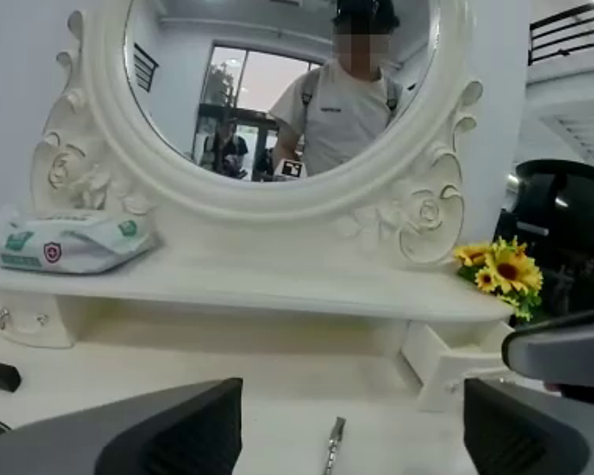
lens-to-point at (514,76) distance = 310mm
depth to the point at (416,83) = 292mm
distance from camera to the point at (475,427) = 60mm
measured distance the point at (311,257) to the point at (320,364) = 140mm
